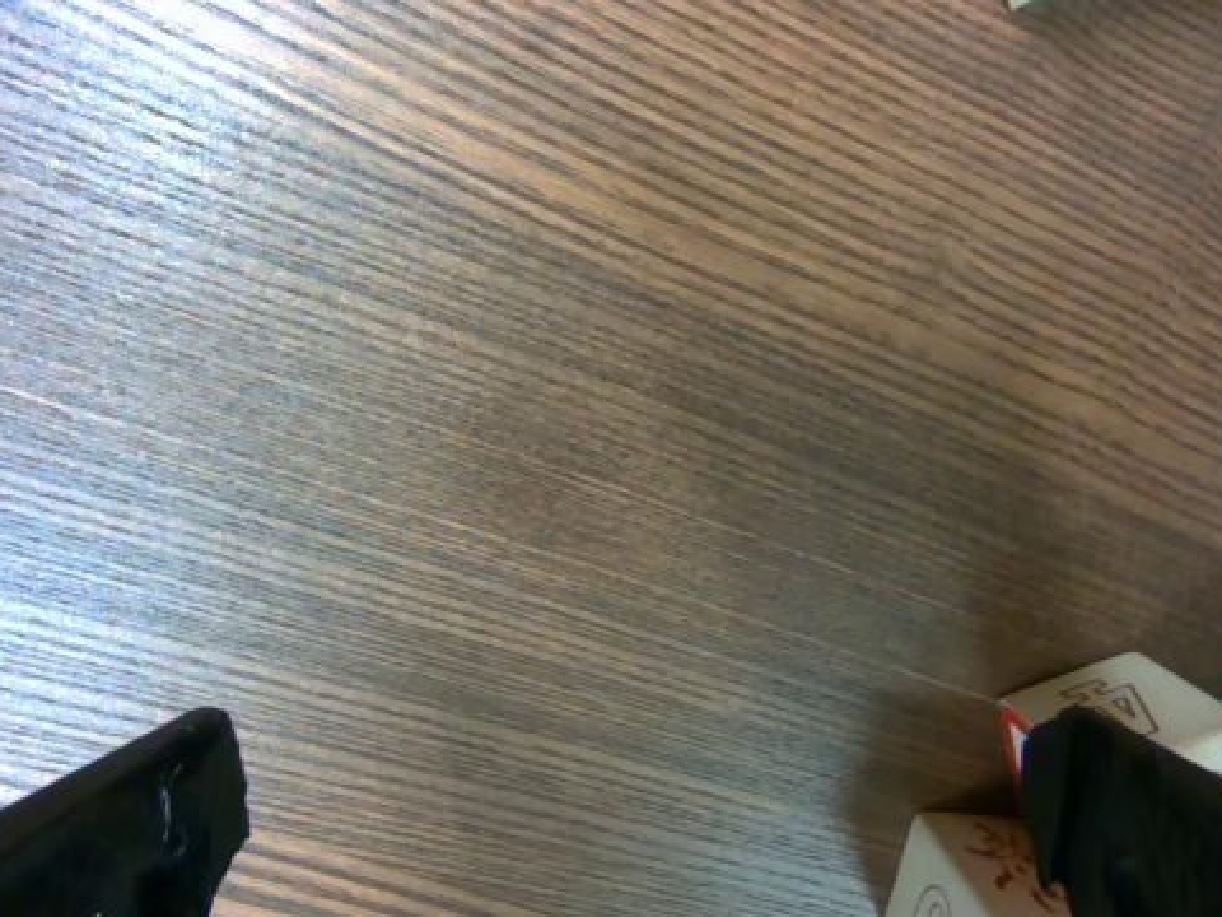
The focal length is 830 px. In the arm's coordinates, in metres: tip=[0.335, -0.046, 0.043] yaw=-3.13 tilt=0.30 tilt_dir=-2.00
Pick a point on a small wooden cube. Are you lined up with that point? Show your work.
Small wooden cube: pixel (966, 877)
Where the gripper would land: (604, 590)
Gap right in the image ≈ 0.064 m
Gap up in the image ≈ -0.050 m
Image right, in the arm's axes = (cos(yaw), sin(yaw)) = (cos(-3.13), sin(-3.13)) = (-1.000, -0.012)
Image up, in the arm's axes = (-sin(yaw), cos(yaw)) = (0.012, -1.000)
Move = gap right × image right + gap up × image up = 0.064 × (-1.000, -0.012) + (-0.050) × (0.012, -1.000) = (-0.065, 0.049) m
Goal = tip + move = (0.335, -0.046) + (-0.065, 0.049) = (0.270, 0.003) m
Distance to move = √((-0.065)² + 0.049²) = 0.081 m
Lined up (within 0.02 m)? 0.081 ≥ 0.02, so no
